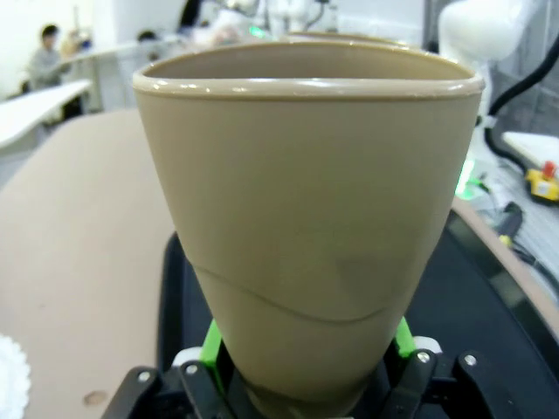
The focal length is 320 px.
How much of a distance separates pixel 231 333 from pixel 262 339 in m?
0.012

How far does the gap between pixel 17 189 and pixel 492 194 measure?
81.2cm

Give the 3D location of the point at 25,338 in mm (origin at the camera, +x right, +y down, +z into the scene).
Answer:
(-183, 89, 167)

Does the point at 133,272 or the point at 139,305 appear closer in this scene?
the point at 139,305

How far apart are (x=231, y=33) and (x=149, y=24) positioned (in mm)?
2597

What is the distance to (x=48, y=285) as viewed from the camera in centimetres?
21.0

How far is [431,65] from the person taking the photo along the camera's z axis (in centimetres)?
7.8

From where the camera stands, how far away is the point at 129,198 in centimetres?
31.2

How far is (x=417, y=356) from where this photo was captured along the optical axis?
94mm

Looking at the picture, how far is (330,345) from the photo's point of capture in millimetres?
80

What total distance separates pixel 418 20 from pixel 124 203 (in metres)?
1.876

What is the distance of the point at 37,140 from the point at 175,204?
1002mm

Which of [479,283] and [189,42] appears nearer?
[479,283]

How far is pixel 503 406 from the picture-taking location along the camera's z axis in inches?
2.41

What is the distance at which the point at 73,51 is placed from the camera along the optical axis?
2.589 metres

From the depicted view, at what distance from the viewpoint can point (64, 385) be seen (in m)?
0.146

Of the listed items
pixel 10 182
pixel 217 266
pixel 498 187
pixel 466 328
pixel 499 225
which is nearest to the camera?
pixel 217 266

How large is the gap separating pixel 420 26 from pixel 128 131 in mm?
1742

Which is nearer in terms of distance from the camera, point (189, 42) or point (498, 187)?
point (498, 187)

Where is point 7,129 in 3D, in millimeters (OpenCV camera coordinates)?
(-732, -230, 617)

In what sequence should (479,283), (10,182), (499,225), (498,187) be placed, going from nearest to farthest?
1. (479,283)
2. (10,182)
3. (499,225)
4. (498,187)

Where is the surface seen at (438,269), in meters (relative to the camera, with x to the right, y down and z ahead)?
(0.130, 0.044, 0.234)

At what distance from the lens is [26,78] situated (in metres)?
2.294
